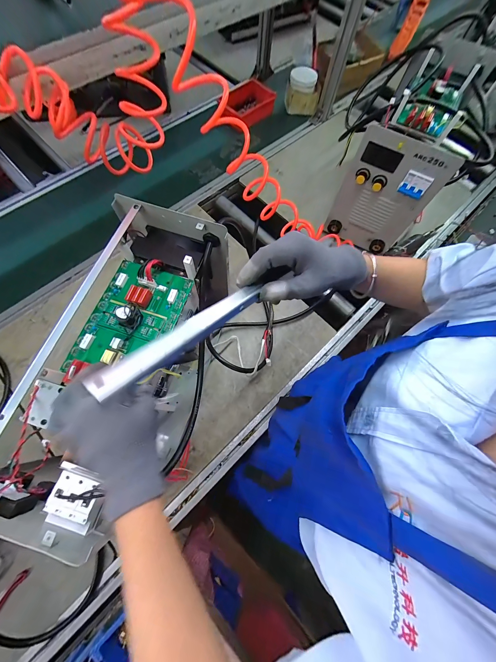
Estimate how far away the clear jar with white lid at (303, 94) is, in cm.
100.5
